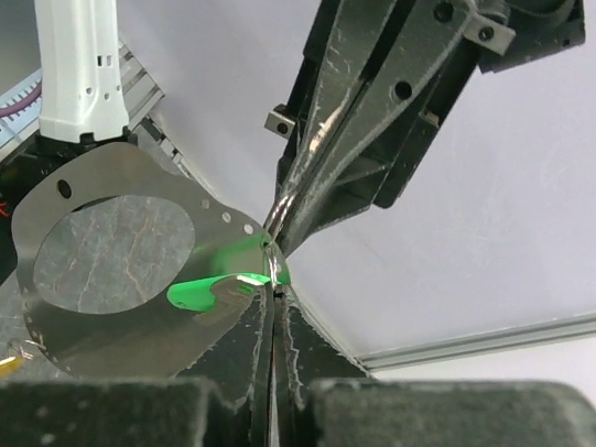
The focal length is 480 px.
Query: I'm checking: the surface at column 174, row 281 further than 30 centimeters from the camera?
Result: Nope
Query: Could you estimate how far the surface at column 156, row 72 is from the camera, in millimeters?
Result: 718 millimeters
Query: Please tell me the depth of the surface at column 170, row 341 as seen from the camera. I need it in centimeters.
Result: 16.9 centimeters
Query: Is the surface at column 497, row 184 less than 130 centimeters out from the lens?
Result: Yep
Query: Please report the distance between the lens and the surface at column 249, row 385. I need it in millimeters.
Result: 73 millimeters
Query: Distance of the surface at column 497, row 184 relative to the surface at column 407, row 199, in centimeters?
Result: 13.6 centimeters
